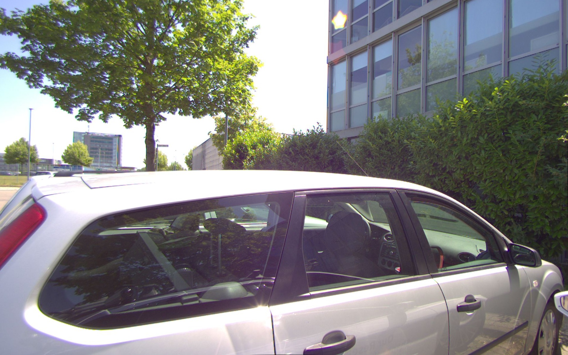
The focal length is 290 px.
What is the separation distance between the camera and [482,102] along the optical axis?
15.7ft

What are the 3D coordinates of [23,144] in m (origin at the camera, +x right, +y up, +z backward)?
(-61.20, 7.81, -67.97)

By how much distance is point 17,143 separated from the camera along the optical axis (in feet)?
224

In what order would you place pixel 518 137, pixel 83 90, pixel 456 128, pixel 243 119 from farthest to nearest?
1. pixel 243 119
2. pixel 83 90
3. pixel 456 128
4. pixel 518 137

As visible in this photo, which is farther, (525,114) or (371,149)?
(371,149)

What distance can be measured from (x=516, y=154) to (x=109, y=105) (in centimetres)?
1166

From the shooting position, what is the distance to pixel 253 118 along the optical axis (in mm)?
18809

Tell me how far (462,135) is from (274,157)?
612 cm

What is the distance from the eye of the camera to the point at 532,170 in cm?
419

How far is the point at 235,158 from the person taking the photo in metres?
12.8

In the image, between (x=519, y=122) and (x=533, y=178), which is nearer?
(x=533, y=178)

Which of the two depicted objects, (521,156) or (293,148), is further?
(293,148)

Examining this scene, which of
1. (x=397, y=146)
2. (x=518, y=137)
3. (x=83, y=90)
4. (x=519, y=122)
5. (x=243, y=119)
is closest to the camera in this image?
(x=518, y=137)

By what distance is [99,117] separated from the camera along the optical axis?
1020 centimetres

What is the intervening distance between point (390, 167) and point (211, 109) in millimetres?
6156

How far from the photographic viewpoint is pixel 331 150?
935 cm

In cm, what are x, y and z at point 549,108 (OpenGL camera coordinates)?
(382, 99, -422)

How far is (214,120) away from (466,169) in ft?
54.2

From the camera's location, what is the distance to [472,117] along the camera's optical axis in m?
4.84

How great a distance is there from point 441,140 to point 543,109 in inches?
56.0

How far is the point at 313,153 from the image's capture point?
8.94m

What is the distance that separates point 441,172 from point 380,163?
6.14 ft

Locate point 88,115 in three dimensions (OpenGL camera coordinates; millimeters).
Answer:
(-7001, 2184, -10315)
